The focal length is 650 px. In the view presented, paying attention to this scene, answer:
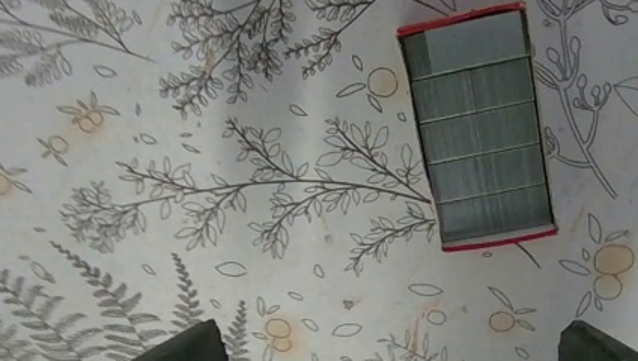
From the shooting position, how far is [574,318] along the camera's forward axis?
0.210 m

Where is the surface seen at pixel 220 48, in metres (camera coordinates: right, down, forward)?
(-0.029, -0.039, 0.206)

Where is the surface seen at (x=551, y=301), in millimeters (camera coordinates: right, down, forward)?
(79, 41, 210)

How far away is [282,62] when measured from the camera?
0.204 metres

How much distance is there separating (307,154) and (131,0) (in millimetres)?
68

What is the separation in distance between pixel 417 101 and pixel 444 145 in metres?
0.015

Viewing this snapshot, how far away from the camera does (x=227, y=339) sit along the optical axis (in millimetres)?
236

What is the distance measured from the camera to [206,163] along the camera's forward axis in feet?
0.714

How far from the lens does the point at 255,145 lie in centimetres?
21.3

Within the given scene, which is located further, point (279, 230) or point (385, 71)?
point (279, 230)

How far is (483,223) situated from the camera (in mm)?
194

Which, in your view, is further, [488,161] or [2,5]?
[2,5]

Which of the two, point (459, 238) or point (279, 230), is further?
point (279, 230)

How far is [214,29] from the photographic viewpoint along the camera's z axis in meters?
0.205

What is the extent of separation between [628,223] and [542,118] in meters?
0.045

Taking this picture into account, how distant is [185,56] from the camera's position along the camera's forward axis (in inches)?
8.22

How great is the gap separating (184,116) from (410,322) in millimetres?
101

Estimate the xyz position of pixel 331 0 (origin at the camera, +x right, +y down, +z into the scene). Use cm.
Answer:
(0.4, -5.2, 19.6)

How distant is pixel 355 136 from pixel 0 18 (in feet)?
0.374

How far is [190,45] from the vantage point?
20.8 centimetres

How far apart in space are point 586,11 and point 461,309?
102 mm
